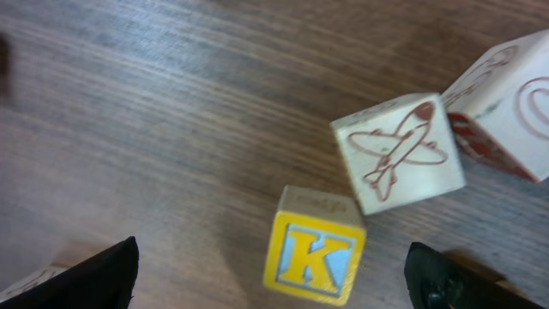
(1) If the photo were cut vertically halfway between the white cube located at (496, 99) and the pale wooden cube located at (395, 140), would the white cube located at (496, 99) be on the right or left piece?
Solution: Right.
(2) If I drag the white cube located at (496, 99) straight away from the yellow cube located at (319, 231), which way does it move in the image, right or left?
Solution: Right.
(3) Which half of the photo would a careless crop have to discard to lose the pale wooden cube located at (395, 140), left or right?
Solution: Right.
